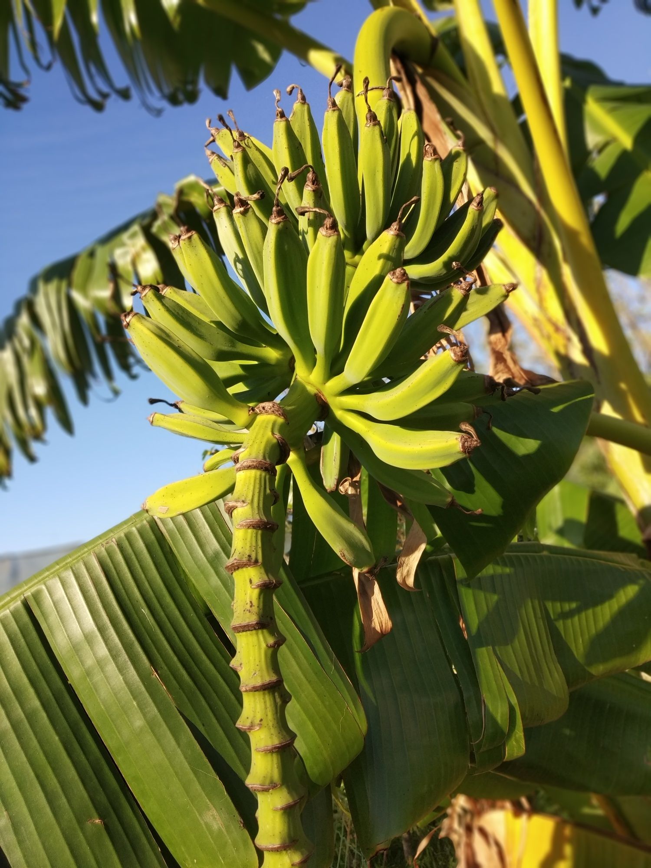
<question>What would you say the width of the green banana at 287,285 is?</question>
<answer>About 0.029 m, judging by the image.</answer>
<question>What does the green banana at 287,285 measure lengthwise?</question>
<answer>Maybe 0.140 m.</answer>
